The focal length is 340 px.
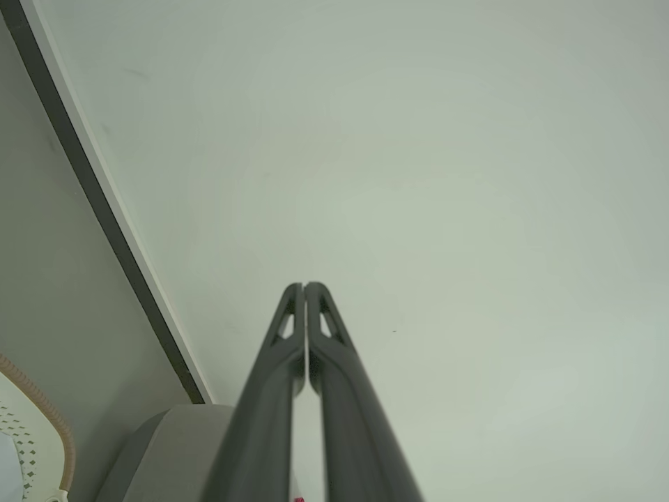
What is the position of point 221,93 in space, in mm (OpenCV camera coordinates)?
(-191, -268, 568)

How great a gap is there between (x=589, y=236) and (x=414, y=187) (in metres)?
0.367

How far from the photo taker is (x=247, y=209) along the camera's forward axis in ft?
2.193

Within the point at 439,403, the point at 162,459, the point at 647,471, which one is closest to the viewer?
the point at 162,459

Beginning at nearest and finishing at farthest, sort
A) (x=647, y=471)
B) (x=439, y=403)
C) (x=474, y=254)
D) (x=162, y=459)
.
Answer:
(x=162, y=459), (x=474, y=254), (x=439, y=403), (x=647, y=471)

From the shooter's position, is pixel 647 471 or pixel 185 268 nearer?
pixel 185 268

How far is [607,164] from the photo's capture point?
64.2cm

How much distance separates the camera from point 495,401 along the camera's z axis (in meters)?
0.937

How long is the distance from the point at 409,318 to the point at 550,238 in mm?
323

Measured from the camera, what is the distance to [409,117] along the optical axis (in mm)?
597

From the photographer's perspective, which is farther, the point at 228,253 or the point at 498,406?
the point at 498,406

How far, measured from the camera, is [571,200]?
26.55 inches

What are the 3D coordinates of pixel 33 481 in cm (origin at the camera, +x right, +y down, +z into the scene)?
(-37.6, 29.0, 35.9)

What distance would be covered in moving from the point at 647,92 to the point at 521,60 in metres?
0.221

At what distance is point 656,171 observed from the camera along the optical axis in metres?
0.649

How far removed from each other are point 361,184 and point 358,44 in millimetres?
225

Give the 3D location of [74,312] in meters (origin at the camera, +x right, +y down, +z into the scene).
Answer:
(-0.490, 0.115, 0.582)

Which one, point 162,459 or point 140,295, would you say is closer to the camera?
point 162,459

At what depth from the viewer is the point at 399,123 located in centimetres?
60.2

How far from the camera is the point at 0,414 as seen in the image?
13.79 inches

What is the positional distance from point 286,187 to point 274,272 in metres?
0.198

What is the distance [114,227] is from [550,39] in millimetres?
848

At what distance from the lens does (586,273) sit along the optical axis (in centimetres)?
75.2
